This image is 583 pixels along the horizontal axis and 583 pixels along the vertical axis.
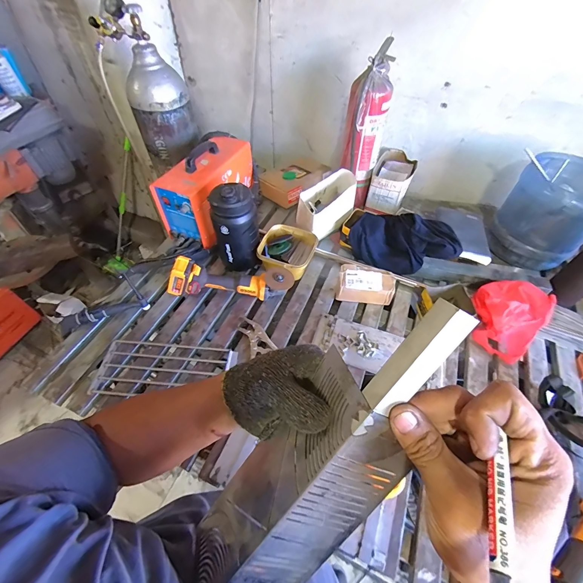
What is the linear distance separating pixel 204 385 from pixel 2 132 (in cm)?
140.4

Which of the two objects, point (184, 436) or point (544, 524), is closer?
point (544, 524)

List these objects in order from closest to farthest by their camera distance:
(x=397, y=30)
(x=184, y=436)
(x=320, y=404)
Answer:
(x=320, y=404) → (x=184, y=436) → (x=397, y=30)

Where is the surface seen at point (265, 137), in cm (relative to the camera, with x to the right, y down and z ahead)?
(-12.0, -70.6, 138.5)

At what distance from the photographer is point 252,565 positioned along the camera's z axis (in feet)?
0.831

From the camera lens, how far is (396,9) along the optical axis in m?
0.905

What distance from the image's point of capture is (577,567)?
0.525 metres

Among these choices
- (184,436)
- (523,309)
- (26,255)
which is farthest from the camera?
(26,255)

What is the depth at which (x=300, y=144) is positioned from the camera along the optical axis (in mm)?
1340

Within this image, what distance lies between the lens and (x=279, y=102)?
4.045ft

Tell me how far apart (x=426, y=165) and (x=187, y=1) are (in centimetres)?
107.8

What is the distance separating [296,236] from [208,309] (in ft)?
1.240

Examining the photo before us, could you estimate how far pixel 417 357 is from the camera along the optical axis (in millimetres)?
197

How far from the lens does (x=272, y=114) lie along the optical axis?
1.291m

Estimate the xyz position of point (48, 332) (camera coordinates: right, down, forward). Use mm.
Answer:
(-1403, 236, 1745)

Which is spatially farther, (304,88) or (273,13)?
(304,88)

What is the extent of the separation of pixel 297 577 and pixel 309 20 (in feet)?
4.437

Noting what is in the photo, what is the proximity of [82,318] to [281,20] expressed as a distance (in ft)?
3.769

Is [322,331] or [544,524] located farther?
[322,331]

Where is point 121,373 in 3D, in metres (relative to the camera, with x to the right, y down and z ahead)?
(-0.451, 0.217, 0.800)

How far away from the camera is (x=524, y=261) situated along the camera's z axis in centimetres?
101.0

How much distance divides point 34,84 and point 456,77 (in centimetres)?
188.7

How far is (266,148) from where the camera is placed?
142.6cm
